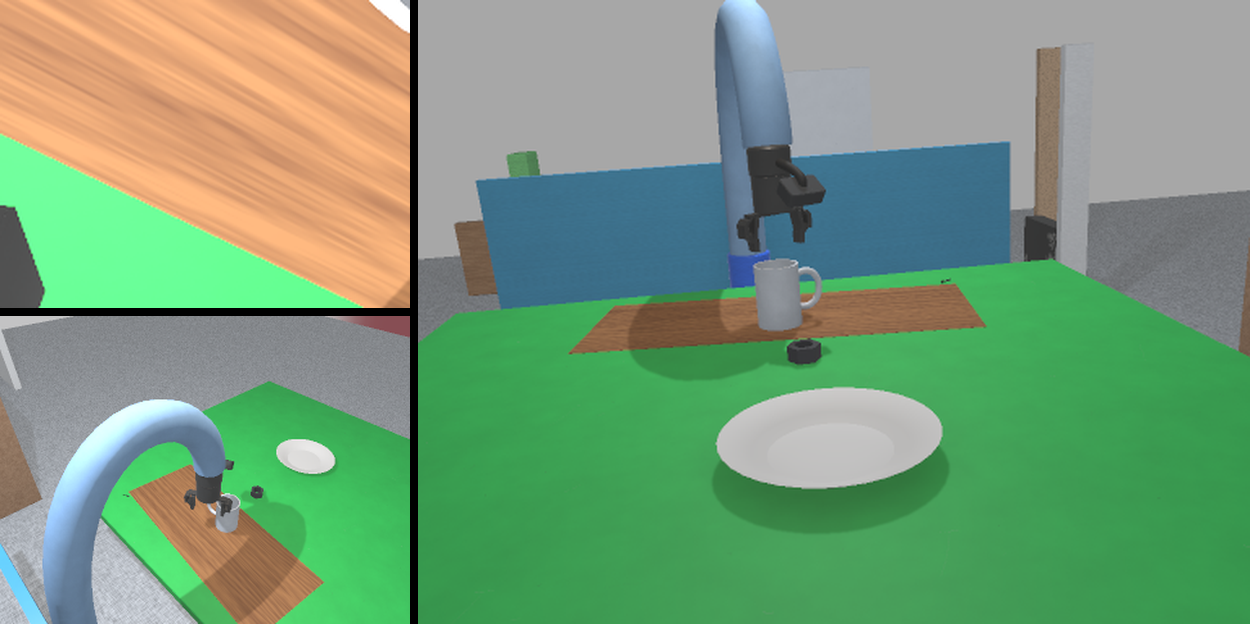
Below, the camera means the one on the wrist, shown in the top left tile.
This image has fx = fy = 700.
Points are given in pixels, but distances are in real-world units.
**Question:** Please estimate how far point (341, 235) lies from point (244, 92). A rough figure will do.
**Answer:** 7 cm

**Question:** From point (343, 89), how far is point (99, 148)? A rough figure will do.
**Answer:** 8 cm

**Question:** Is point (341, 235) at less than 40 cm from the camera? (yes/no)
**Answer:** Yes

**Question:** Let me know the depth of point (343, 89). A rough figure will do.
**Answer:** 22 cm

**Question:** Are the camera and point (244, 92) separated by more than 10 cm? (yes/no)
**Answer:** Yes

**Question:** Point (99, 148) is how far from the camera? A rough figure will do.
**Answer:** 24 cm

